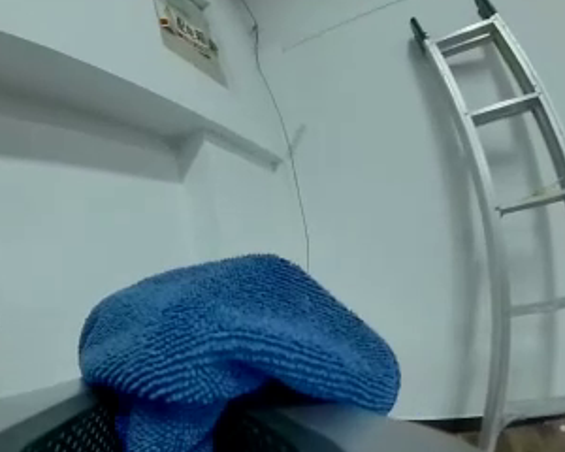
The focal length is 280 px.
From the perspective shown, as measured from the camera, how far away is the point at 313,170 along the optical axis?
4.770 feet

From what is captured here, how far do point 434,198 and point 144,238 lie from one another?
1196 millimetres

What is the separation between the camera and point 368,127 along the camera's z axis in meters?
1.366

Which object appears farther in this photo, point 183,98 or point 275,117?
point 275,117

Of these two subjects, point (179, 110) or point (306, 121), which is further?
point (306, 121)

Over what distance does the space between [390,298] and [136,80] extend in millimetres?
1321

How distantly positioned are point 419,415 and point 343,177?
1.188 metres

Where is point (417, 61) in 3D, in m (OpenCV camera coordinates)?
(0.668, -0.744, 1.274)

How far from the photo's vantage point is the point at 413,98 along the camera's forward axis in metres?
1.294

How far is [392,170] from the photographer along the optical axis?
1.338 m

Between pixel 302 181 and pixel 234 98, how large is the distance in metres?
0.573

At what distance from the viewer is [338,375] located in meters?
0.077

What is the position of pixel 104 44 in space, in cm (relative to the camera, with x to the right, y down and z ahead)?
(-34.7, -40.4, 46.8)

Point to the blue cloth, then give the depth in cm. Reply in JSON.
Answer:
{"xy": [202, 383], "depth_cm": 6.5}

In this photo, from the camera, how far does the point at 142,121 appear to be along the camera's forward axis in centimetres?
70.2

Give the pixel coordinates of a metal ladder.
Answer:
(524, 234)

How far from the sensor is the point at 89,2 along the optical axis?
44.3cm

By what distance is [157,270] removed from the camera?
0.707 m

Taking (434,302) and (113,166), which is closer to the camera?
(113,166)
